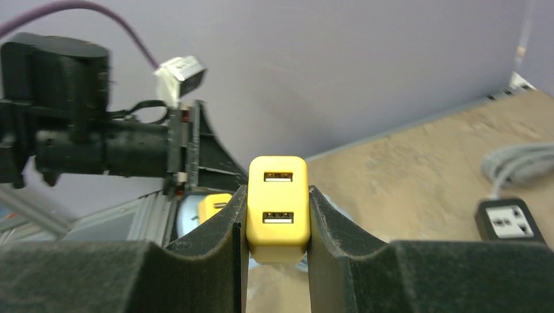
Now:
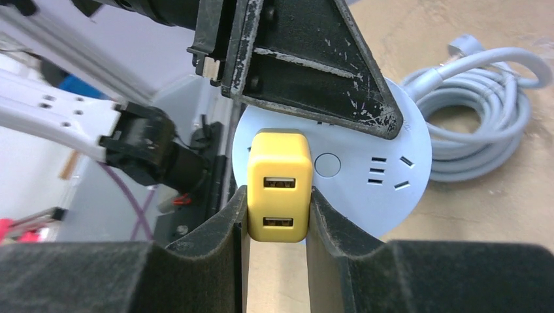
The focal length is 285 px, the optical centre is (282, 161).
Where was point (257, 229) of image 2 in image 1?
moved
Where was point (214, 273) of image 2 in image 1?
on the gripper
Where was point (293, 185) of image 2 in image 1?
moved
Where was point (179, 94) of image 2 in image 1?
[103, 227]
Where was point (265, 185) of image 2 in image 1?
moved
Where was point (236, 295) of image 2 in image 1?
on the gripper
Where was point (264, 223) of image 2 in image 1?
moved
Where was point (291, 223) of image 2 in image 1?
moved
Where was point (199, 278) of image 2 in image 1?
on the gripper
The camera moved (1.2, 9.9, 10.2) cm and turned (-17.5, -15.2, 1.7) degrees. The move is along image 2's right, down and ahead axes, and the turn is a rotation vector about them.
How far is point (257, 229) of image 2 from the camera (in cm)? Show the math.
Match in image 1: it moved, so can't triangulate
Estimated depth ≈ 11.4 cm
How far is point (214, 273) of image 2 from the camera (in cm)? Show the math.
Match in image 1: it moves with the camera, so can't triangulate
Estimated depth ≈ 5.7 cm
